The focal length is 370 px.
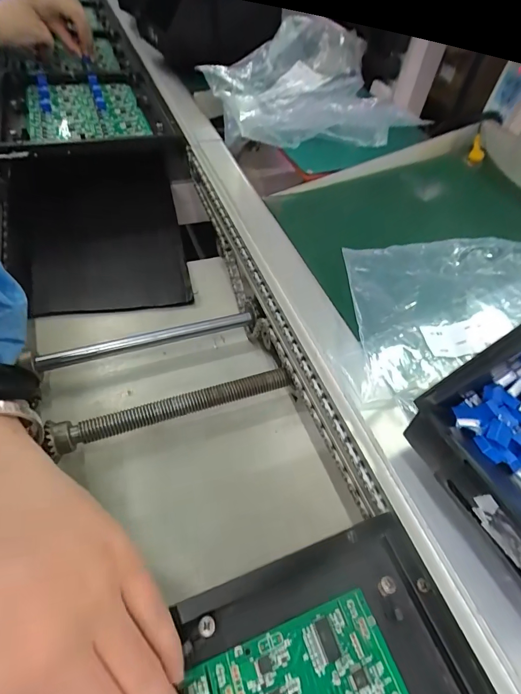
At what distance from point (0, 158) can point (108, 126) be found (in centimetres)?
15.7

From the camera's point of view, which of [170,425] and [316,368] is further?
[170,425]

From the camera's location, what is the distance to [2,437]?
0.159 meters

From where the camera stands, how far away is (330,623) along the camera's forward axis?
0.198 metres

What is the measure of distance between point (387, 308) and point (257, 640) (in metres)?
0.259

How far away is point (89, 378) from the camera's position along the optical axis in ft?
1.338

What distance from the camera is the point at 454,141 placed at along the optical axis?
51.2cm

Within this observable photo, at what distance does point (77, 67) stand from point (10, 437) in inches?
30.36

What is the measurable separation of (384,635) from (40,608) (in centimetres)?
16.9

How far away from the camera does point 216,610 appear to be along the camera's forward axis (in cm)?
19.5

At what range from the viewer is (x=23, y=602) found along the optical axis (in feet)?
0.419

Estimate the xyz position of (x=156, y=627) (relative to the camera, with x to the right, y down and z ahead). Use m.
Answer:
(-0.044, 0.119, 0.158)

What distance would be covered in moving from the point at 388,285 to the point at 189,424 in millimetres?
236

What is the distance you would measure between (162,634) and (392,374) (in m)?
0.212

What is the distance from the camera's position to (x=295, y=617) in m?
0.198

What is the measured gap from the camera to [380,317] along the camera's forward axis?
32.5 cm

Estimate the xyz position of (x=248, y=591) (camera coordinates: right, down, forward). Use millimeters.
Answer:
(-6, 130, 199)

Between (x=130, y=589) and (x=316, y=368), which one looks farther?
(x=316, y=368)

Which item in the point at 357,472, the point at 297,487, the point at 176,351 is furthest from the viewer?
the point at 176,351

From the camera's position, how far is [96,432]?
32.5cm

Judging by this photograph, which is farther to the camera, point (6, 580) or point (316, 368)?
point (316, 368)

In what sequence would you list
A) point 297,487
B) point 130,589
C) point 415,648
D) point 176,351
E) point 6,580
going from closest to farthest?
point 6,580 < point 130,589 < point 415,648 < point 297,487 < point 176,351

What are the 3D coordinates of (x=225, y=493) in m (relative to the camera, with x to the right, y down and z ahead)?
(-0.031, 0.130, 0.333)
